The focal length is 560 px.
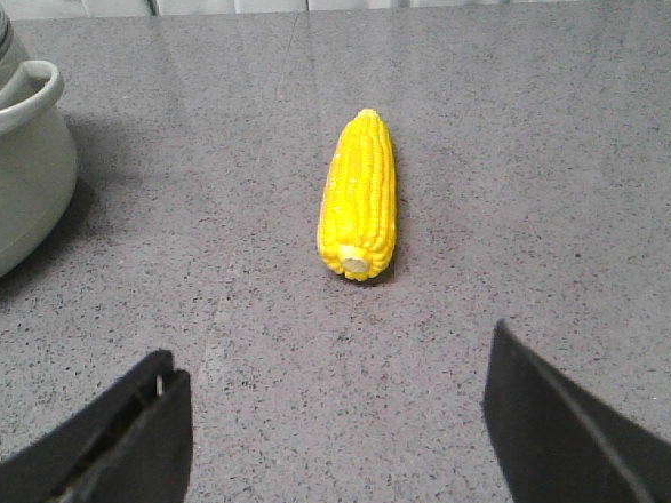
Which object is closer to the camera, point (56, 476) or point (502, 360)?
point (56, 476)

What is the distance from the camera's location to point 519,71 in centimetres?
56.1

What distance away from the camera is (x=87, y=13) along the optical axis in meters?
0.711

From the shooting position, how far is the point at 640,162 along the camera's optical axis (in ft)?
1.476

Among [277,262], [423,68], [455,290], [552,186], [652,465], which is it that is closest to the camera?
[652,465]

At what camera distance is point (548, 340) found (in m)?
0.339

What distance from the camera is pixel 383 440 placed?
0.301 m

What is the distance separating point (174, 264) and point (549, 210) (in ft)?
0.900

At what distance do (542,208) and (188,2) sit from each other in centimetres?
52.2

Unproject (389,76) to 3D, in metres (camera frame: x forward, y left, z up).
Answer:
(0.571, -0.055, 0.179)

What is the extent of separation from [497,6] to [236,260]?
483 millimetres

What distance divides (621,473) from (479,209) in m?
0.365

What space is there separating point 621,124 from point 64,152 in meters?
0.451

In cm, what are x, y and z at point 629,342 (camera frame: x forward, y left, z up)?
(33.5, -17.0, -5.2)

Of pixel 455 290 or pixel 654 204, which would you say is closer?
pixel 455 290

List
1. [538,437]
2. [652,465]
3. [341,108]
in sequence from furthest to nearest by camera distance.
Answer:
[341,108] > [538,437] > [652,465]

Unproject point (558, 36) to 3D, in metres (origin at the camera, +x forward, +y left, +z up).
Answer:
(0.610, -0.240, 0.232)

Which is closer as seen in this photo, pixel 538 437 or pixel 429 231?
pixel 538 437

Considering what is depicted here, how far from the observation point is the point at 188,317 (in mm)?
364

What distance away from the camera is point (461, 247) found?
0.396 meters

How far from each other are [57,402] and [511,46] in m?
0.536

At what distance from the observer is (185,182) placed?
464 mm

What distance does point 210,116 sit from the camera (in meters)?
0.535
